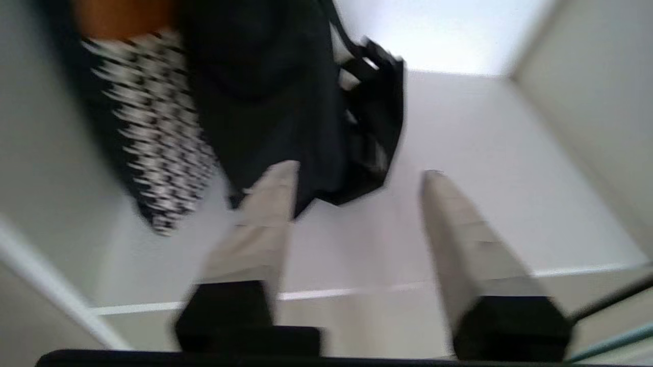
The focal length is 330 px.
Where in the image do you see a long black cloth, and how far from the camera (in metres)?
[266, 102], 0.248 metres

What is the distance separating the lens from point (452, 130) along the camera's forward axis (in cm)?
61.0

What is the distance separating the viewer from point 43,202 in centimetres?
24.6

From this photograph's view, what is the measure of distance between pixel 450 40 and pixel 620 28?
0.276 metres

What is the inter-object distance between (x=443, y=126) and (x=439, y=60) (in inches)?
7.96

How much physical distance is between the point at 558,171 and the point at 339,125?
47.7 centimetres

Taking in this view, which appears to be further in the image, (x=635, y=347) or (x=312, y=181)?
(x=635, y=347)

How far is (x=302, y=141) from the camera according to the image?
0.285 metres

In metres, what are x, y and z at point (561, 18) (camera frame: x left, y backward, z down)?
(-0.472, -0.666, -0.345)

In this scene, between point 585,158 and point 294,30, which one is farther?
point 585,158

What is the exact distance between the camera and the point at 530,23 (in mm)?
696

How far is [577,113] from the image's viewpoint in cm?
63.4

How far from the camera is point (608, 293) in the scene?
0.559 metres

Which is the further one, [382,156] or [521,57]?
[521,57]

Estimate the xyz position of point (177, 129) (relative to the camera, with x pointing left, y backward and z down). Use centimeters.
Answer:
(13.6, -30.0, -5.4)

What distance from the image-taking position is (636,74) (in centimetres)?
53.0

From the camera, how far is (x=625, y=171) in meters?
0.548

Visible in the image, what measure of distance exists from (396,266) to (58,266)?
32.6cm
